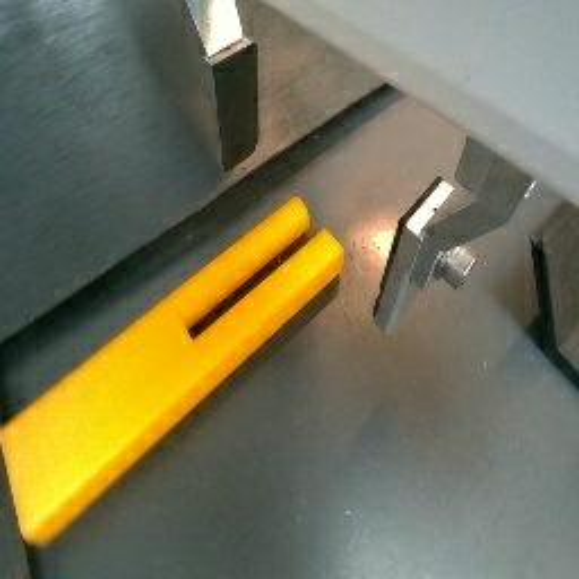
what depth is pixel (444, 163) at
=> 8.3 inches
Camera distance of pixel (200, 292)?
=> 6.4 inches
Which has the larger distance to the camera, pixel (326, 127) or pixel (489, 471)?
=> pixel (326, 127)
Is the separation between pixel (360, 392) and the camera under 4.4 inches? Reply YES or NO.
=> NO
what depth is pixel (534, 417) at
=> 5.7 inches
